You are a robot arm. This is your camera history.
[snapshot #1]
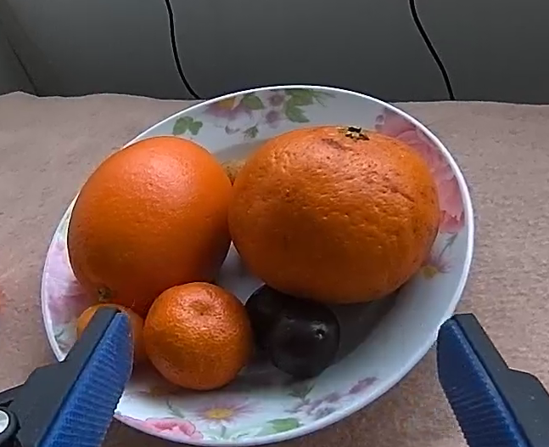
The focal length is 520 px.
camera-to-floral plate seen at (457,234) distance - 0.18 metres
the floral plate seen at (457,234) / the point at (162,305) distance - 0.11 metres
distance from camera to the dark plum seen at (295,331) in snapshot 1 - 0.16 metres
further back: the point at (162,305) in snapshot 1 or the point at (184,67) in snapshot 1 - The point at (184,67) in snapshot 1
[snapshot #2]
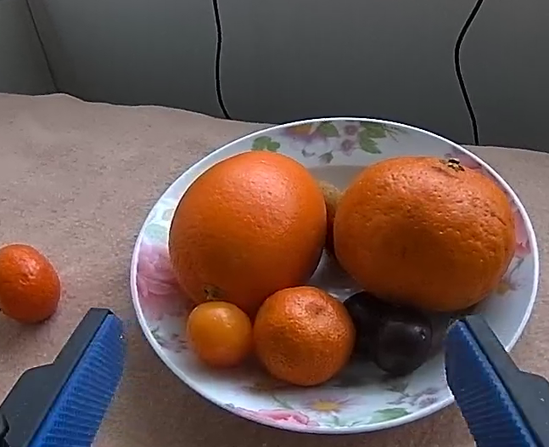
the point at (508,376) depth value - 0.09 metres
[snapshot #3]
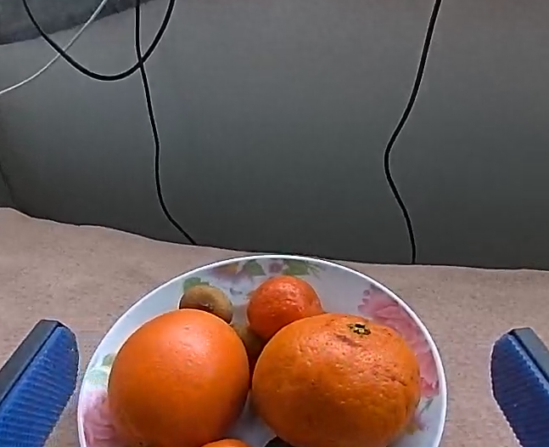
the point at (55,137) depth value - 0.54 metres
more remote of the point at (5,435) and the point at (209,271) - The point at (209,271)
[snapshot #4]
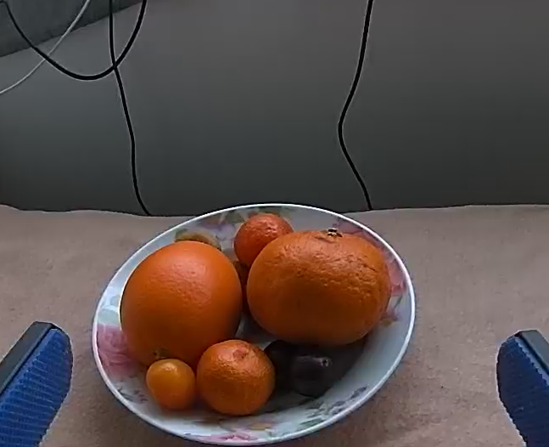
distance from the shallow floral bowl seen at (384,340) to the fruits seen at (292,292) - 0.06 metres
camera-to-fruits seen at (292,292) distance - 0.24 metres
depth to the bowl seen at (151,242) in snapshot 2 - 0.24 metres
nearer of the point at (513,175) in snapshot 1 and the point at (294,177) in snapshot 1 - The point at (294,177) in snapshot 1
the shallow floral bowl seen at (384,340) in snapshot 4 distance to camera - 0.26 metres
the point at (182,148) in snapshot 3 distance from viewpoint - 0.49 metres
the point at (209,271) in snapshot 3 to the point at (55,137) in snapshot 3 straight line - 0.33 metres
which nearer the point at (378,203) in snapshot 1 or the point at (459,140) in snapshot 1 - The point at (378,203) in snapshot 1
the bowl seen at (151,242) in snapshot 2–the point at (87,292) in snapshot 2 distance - 0.05 metres
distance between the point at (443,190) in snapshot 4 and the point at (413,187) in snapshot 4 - 0.03 metres
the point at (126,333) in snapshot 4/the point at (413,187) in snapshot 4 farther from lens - The point at (413,187) in snapshot 4
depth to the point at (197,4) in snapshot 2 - 0.45 metres
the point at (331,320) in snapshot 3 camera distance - 0.23 metres
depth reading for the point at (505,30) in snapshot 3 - 0.34 metres
